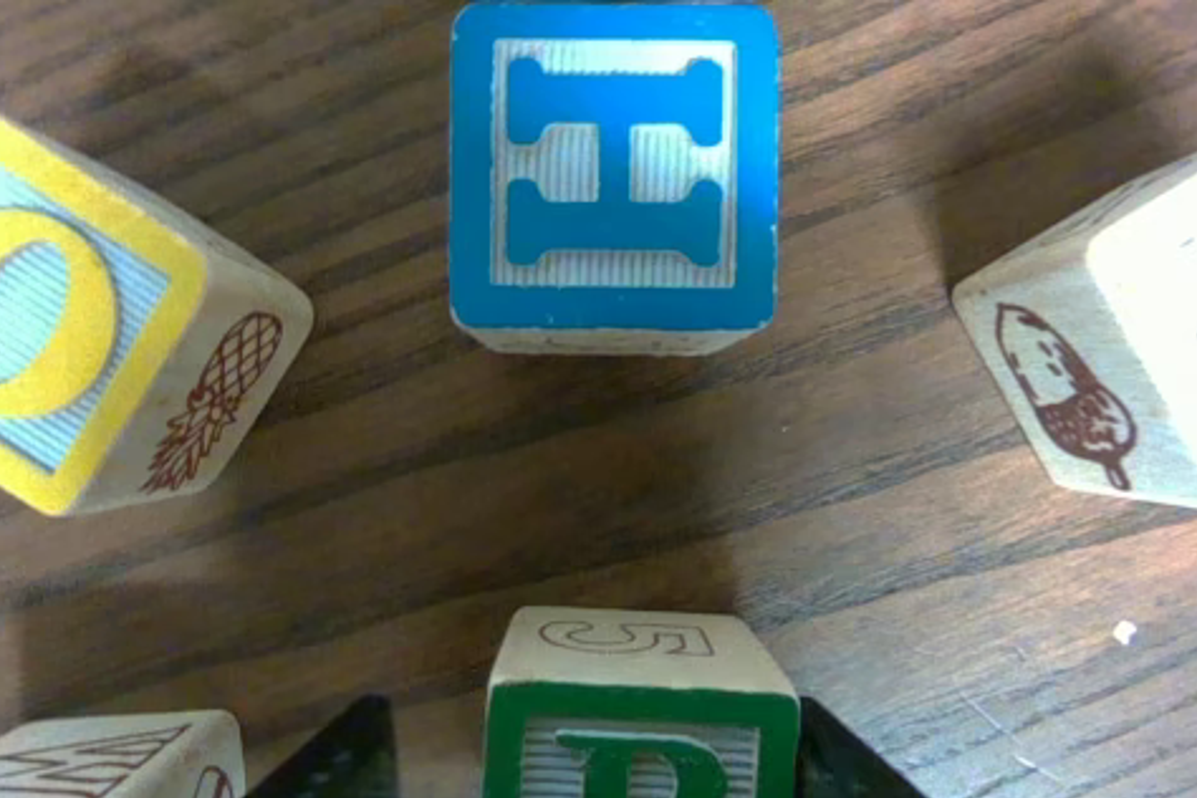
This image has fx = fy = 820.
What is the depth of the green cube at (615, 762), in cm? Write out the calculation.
True size: about 2.9 cm
Opposite edges: (484, 756), (792, 771)
Size in pixels = sqrt((792 - 484)^2 + (771 - 756)^2) = 308 px
Distance = focal length * true size / size in pixels = 820 * 2.9 / 308 = 7.7 cm
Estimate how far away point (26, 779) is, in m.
0.09
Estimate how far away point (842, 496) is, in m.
0.11
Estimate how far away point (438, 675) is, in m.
0.11
